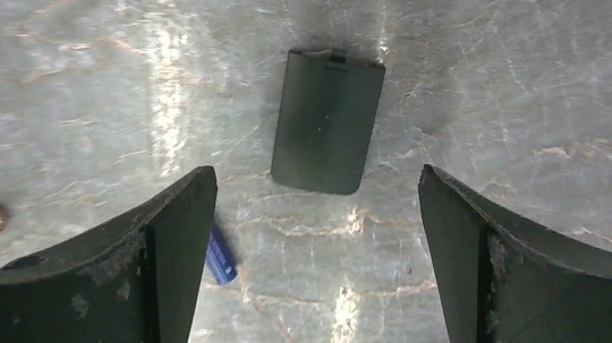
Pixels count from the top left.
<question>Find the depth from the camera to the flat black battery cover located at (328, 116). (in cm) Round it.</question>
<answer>18 cm</answer>
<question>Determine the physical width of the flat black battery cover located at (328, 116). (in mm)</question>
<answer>37 mm</answer>
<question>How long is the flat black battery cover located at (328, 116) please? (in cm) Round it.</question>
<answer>6 cm</answer>
